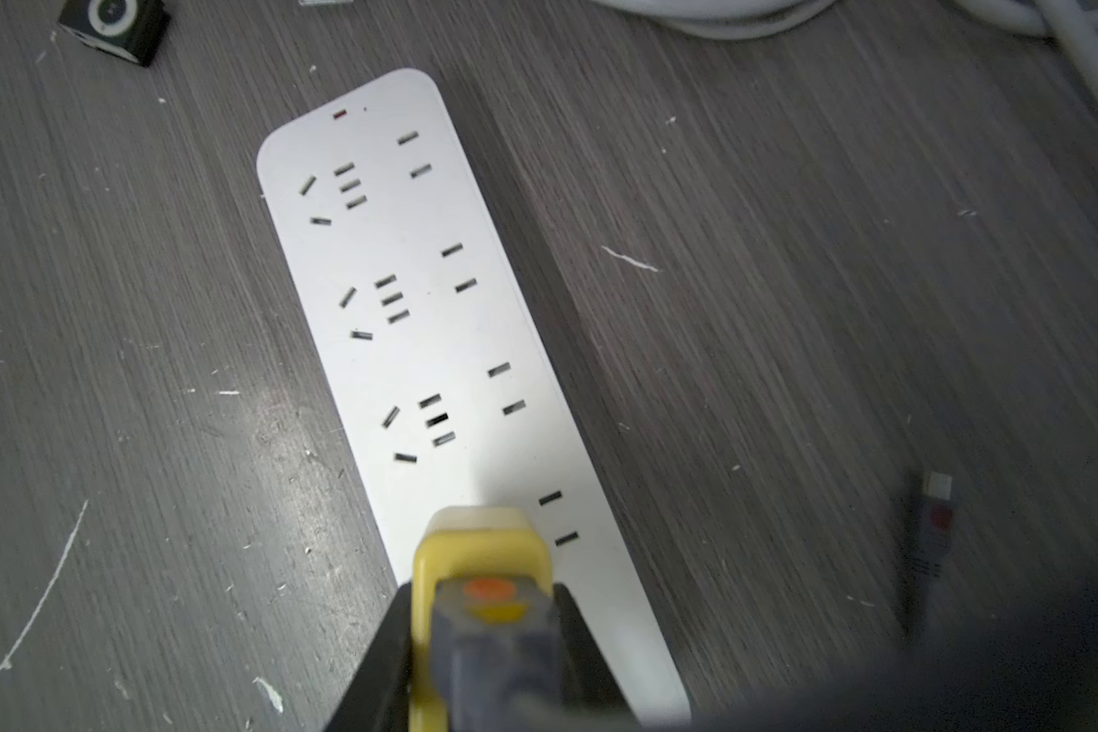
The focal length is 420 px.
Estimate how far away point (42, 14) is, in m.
0.204
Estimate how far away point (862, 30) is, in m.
0.165
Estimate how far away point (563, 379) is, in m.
0.164
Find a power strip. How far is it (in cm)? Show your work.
Pixel: (461, 430)
Endpoints: (358, 469), (559, 386)
Apparent span = sqrt((559 - 358)^2 + (469 - 386)^2) = 217 px
Actual span ≈ 7.0 cm
Depth = focal length * actual span / apparent span = 420 * 7.0 / 217 = 13.5 cm
